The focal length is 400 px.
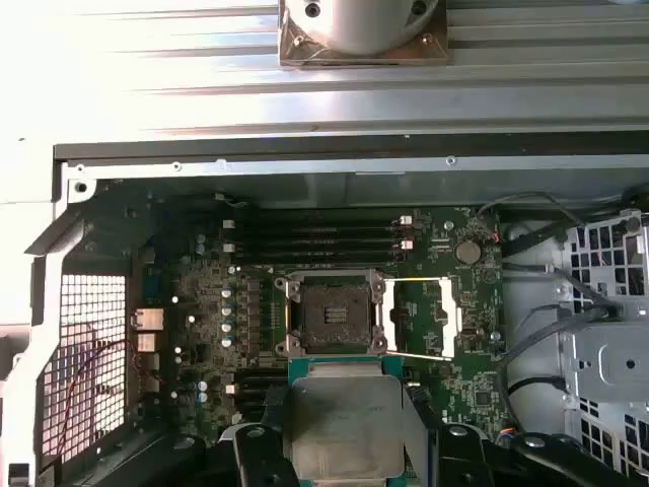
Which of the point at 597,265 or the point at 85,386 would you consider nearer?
the point at 85,386

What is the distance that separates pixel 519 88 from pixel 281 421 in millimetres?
380

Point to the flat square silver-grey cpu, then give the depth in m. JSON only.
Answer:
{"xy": [345, 420], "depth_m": 0.154}

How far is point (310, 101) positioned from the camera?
38.0 centimetres

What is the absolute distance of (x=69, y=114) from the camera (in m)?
0.382

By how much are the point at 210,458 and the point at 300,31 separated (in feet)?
1.226

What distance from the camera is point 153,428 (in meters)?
0.321

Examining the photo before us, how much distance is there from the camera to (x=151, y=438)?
30.8cm

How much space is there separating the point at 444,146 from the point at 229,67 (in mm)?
269

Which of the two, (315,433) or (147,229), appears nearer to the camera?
(315,433)

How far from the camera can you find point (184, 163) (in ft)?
0.667

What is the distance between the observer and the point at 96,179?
207 millimetres

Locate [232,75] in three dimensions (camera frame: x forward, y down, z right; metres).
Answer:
(0.385, -0.166, -0.086)

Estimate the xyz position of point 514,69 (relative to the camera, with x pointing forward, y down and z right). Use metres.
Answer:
(0.378, -0.169, 0.182)

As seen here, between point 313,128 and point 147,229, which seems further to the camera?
point 313,128

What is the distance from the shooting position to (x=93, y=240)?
0.241 m

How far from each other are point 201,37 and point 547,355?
436 millimetres

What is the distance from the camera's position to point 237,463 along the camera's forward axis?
0.310ft
